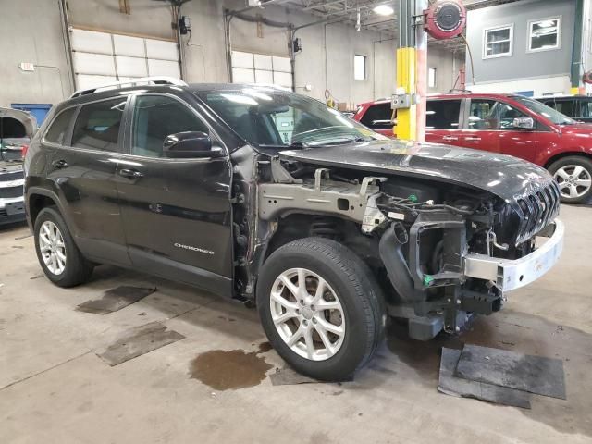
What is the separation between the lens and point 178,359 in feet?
9.20

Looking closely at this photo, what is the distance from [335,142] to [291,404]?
5.30 feet

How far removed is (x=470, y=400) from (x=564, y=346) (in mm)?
945

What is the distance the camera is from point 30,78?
11.6m

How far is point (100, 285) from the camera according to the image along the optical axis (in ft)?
13.7

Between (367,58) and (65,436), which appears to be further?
(367,58)

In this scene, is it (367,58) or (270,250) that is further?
(367,58)

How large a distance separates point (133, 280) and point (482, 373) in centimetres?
308

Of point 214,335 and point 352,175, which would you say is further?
point 214,335

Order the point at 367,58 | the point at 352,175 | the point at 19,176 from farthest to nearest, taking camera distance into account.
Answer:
the point at 367,58
the point at 19,176
the point at 352,175

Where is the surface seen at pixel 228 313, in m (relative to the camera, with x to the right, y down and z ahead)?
(-0.50, 0.68, 3.48)

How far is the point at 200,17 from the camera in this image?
14898mm

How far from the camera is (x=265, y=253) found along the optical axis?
2723 millimetres

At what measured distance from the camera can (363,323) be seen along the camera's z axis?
223 centimetres

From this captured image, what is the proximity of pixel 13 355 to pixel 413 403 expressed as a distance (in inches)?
96.3

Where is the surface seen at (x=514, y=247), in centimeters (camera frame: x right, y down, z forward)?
(107, 12, 227)

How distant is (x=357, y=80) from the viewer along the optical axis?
21625 millimetres

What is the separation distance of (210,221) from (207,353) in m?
0.82

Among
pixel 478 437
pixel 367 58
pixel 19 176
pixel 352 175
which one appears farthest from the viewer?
pixel 367 58

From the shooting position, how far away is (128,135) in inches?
128

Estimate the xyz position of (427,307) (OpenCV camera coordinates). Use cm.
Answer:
(62, 40, 219)

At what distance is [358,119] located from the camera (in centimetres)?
826

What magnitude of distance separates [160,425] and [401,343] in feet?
4.97
